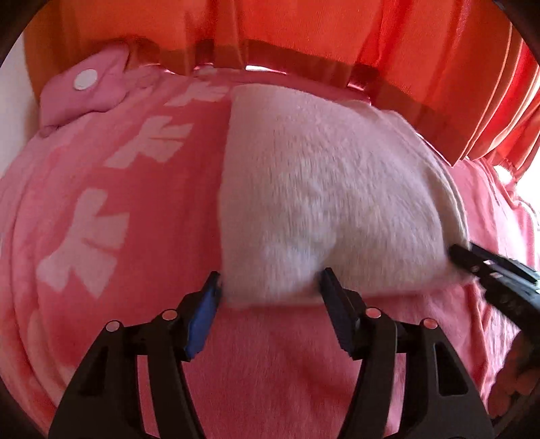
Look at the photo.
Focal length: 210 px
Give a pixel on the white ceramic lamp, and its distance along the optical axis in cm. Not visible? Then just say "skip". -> skip
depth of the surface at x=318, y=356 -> Around 10.7 cm.
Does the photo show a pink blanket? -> Yes.
